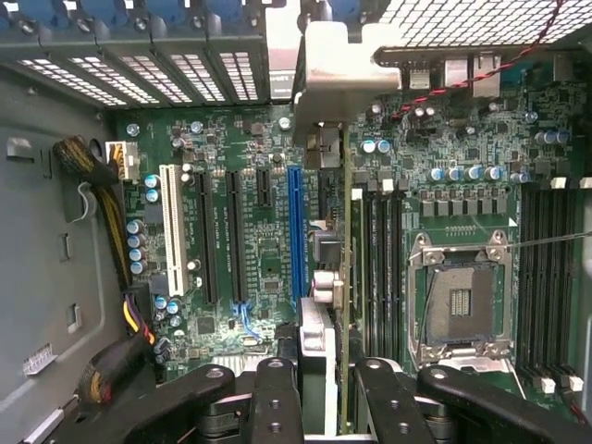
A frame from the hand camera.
What's the range from the camera to the point at [442, 315]?
A) 54 millimeters B) 258 millimeters C) 564 millimeters D) 118 millimeters

B

Checking: how far is the point at [104, 220] from the point at [351, 133]?
A) 170 millimeters B) 316 millimeters C) 588 millimeters

A

What distance separates the point at [528, 414] from the point at [548, 208]?
A) 217 millimeters B) 132 millimeters C) 357 millimeters

A

Depth of the point at [351, 133] minus depth of the point at [273, 39]?
A) 104 millimeters B) 37 millimeters C) 53 millimeters D) 74 millimeters

A

Estimate the distance between the camera and the point at [528, 414].
A) 46 millimeters B) 82 millimeters C) 147 millimeters D) 25 millimeters

B

